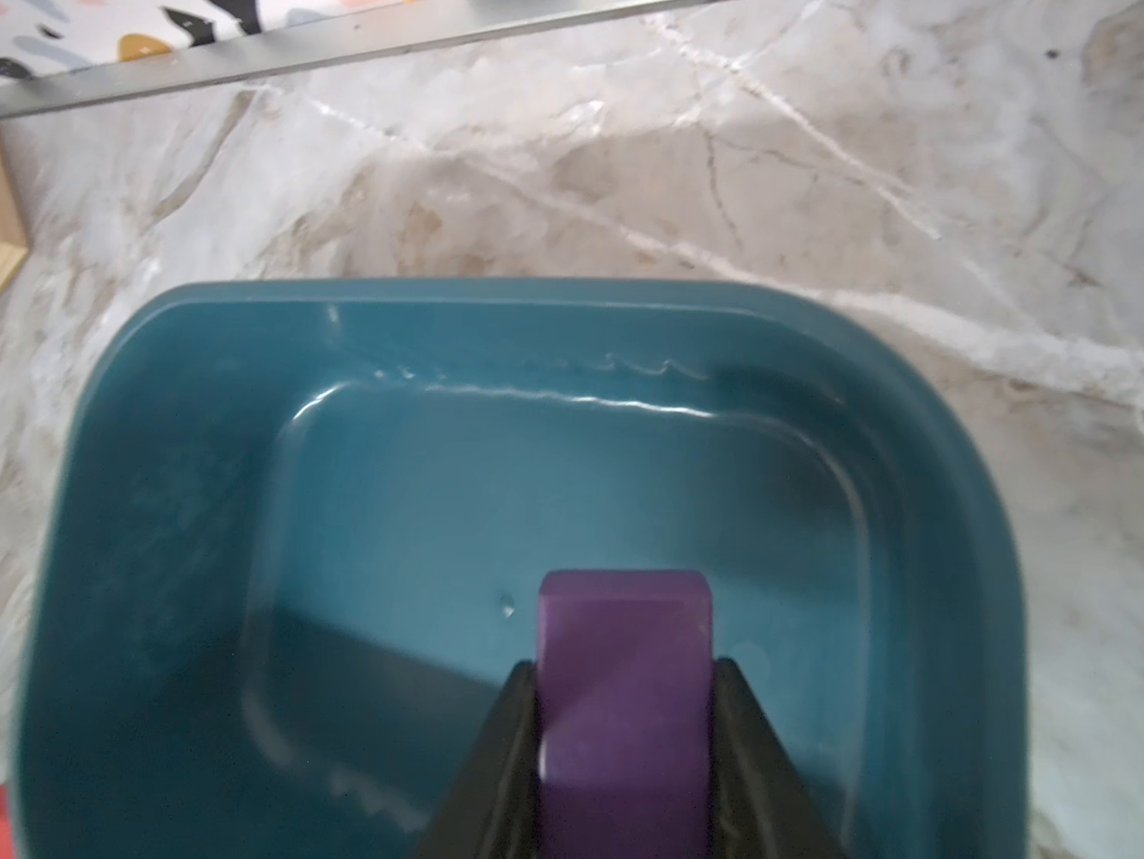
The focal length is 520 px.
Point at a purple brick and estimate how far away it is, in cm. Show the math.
Position in the image: (623, 625)
Edges: (540, 714), (709, 714)
Size in pixels = 709 - 540 = 169 px
True size ~ 2.6 cm
Depth = focal length * true size / size in pixels = 520 * 2.6 / 169 = 8.0 cm
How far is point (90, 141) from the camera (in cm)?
30.3
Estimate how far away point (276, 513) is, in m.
0.192
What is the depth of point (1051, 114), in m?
0.139
